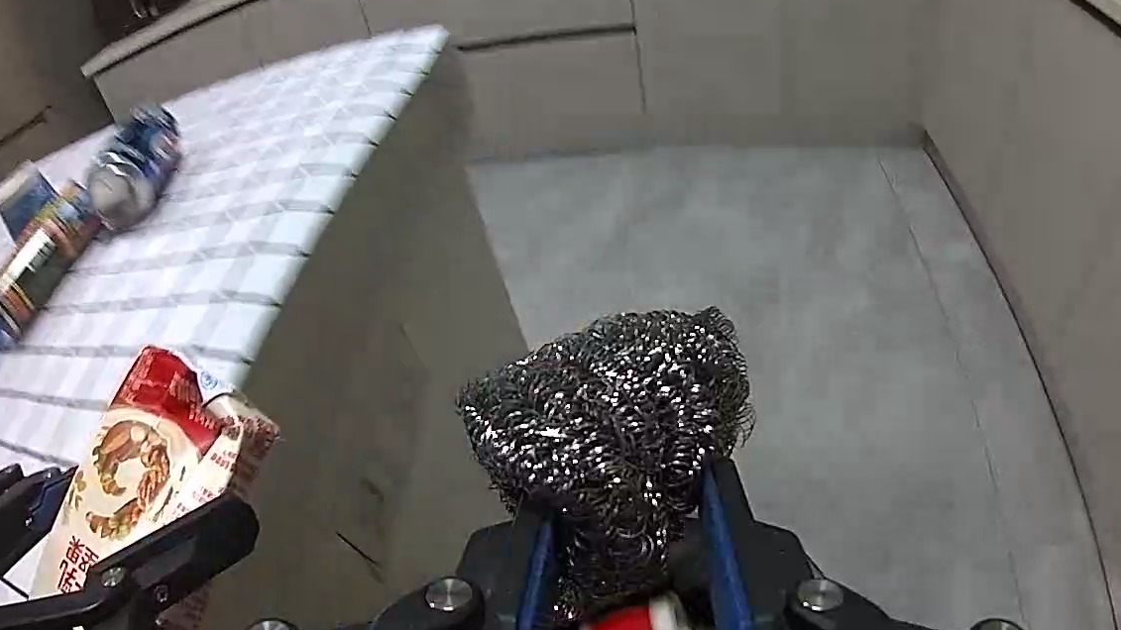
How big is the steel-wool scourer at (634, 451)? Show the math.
Physical span: about 5.3 cm
Opposite edges: (575, 332), (678, 541)
Span in pixels = sqrt((678 - 575)^2 + (541 - 332)^2) = 233 px
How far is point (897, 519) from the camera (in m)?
0.978
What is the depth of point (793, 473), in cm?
107.3
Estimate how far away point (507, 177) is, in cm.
181.5
